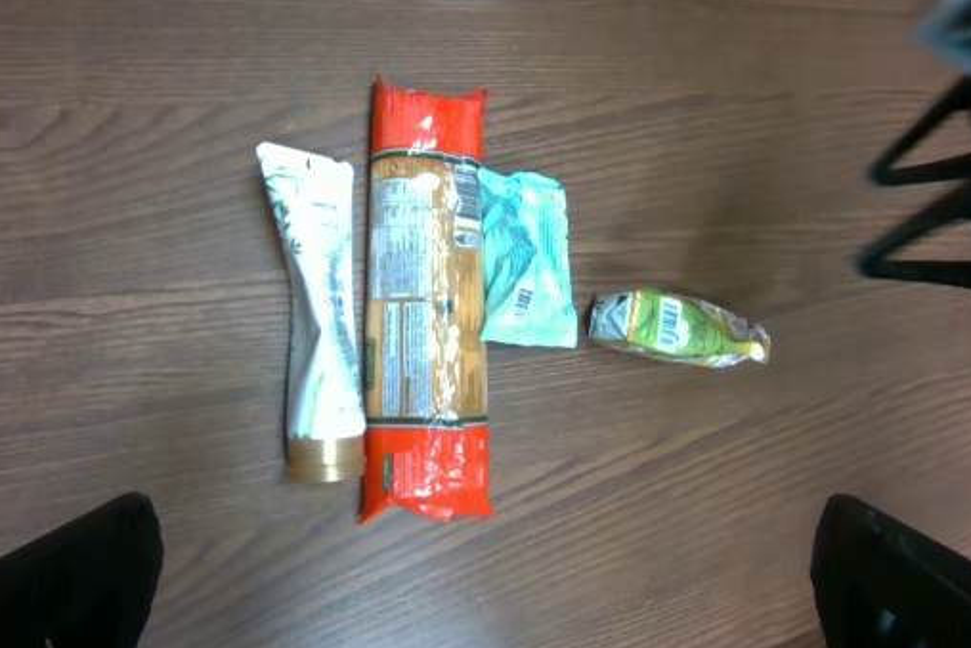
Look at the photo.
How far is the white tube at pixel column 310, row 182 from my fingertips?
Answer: Around 34.2 cm
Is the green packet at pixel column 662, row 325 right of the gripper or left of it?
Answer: Right
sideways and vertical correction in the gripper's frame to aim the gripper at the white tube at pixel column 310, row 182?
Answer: Left by 10.6 cm, down by 3.0 cm
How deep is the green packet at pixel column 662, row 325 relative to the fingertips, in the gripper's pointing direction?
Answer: Around 32.4 cm
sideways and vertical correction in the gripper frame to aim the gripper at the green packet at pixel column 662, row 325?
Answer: Right by 13.3 cm, down by 13.4 cm
